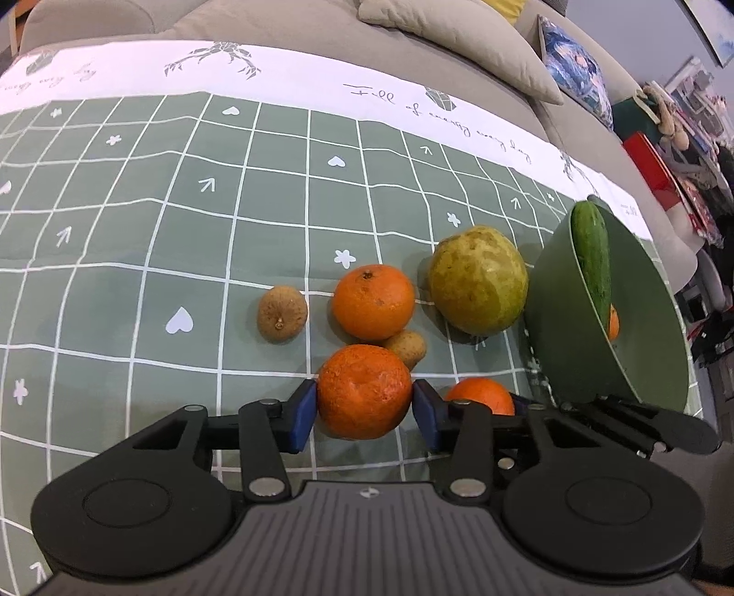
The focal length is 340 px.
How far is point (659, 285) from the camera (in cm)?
25.3
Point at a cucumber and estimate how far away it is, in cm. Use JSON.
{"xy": [587, 222], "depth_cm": 20.6}
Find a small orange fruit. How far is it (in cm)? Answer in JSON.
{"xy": [363, 385], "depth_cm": 13.5}
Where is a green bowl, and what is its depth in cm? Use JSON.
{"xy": [643, 367], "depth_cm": 25.2}
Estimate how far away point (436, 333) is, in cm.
21.8
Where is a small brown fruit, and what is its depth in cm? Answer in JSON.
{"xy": [281, 309], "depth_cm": 16.5}
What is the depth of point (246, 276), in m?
0.186
